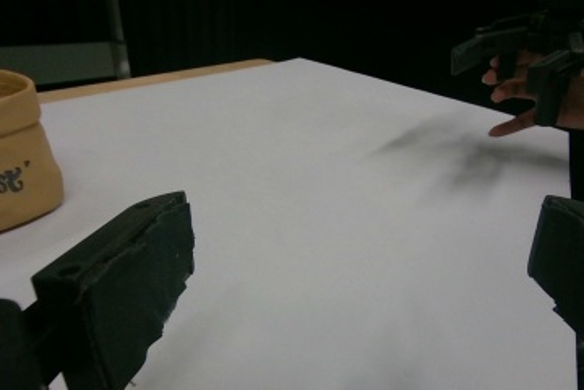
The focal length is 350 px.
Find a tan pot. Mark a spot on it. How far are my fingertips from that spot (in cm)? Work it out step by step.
Where the fingertips would meet: pixel (359, 215), depth ≈ 11.2 cm
Tan pot: pixel (23, 177), depth ≈ 19.9 cm
Forward = object depth - fingertip depth = 19.9 - 11.2 = 8.7 cm
Right of the fingertips ≈ -18.4 cm
Down from the fingertips ≈ -1.6 cm
Distance = √(forward² + right² + down²) = √(8.7² + (-18.4)² + (-1.6)²) = 20.4 cm
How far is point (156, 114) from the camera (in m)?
0.382
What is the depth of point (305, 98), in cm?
50.3
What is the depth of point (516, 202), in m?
0.321
